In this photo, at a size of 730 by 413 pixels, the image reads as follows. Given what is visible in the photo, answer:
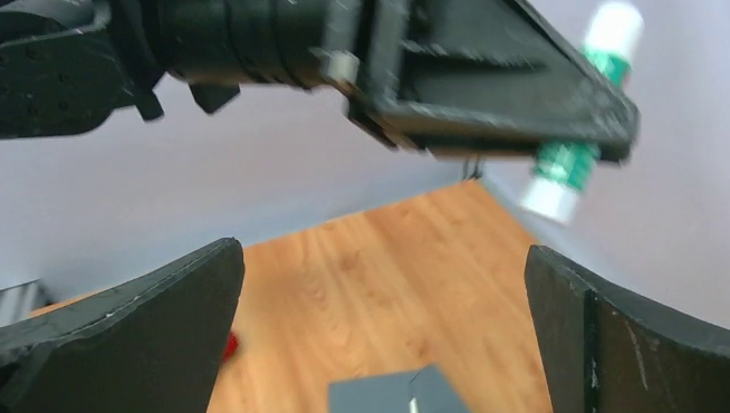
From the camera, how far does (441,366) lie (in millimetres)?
563

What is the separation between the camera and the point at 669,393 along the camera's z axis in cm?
6.6

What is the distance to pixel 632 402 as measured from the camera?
77 mm

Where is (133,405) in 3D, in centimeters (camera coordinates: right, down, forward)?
(-4.3, 3.7, 9.3)

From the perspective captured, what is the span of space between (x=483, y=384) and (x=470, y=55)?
18.38 inches

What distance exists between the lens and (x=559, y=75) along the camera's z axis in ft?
0.497

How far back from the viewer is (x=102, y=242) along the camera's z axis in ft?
2.444

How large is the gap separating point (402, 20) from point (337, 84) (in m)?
0.031

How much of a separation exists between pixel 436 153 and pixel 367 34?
0.191 feet

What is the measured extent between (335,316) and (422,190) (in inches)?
13.75

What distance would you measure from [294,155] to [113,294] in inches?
26.49

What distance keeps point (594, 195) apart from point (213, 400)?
0.535m

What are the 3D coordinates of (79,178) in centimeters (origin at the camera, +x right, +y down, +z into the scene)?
(-38.8, -3.9, 68.1)

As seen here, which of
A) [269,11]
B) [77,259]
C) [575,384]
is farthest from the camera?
[77,259]

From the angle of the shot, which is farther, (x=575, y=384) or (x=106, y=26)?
(x=106, y=26)

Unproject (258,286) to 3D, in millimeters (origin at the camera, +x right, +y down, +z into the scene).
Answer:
(-150, 113, 700)

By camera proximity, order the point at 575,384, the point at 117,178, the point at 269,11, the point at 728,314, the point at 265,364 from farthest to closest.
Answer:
the point at 117,178 > the point at 265,364 > the point at 728,314 > the point at 269,11 > the point at 575,384

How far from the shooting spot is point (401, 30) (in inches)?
6.22

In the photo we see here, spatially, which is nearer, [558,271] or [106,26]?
[558,271]

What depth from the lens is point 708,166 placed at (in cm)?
44.8

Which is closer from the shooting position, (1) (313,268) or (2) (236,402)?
(2) (236,402)

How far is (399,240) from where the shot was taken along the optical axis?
2.451 feet

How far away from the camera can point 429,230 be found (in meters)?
0.760
